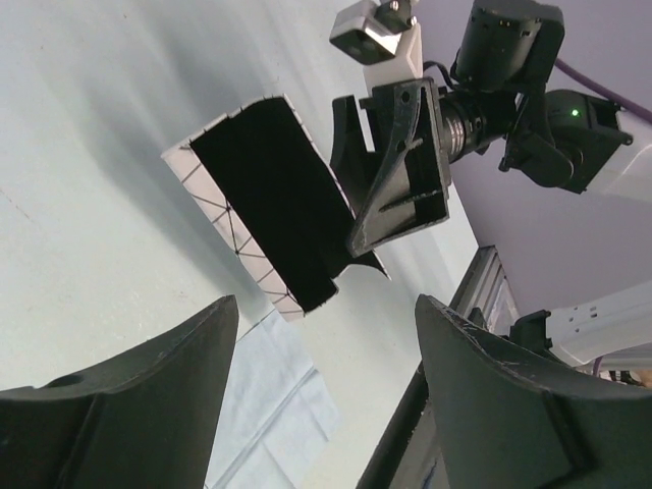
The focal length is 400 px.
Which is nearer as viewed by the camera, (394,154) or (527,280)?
(394,154)

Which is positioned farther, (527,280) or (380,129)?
(527,280)

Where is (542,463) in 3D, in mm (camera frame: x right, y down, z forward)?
(34, 35, 63)

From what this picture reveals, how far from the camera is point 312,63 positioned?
1.613ft

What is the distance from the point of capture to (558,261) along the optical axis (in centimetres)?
81.0

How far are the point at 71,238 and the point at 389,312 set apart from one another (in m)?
0.362

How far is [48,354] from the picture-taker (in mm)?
226

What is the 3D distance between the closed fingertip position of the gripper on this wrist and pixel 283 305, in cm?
15.5

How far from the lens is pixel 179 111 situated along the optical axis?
33.0 cm

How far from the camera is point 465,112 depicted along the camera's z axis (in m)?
0.318

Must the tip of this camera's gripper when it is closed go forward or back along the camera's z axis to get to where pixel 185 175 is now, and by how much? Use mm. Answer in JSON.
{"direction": "forward", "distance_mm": 103}

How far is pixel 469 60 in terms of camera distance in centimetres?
30.5

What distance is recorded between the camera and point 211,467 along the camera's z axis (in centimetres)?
28.5

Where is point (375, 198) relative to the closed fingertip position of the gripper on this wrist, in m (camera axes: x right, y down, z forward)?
(0.033, -0.052, 0.124)

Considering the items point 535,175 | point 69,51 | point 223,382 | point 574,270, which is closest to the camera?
point 223,382

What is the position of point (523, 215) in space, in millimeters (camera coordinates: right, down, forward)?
(392, -65, 802)

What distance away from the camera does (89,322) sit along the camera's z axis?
24.5 cm

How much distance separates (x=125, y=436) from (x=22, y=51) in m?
0.286

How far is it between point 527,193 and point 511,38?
563 millimetres

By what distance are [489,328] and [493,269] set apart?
0.143 metres

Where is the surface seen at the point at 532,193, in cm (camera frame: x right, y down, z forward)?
(39.7, -10.7, 77.5)

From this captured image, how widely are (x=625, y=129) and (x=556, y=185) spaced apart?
64mm

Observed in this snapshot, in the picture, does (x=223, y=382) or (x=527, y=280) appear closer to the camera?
(x=223, y=382)

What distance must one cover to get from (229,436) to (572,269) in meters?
0.768

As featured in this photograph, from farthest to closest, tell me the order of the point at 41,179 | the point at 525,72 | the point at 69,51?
the point at 525,72 > the point at 69,51 > the point at 41,179

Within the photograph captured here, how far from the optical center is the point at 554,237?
0.792 metres

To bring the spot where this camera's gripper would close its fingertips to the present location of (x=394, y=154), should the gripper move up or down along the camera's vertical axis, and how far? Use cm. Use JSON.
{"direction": "up", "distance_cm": 8.2}
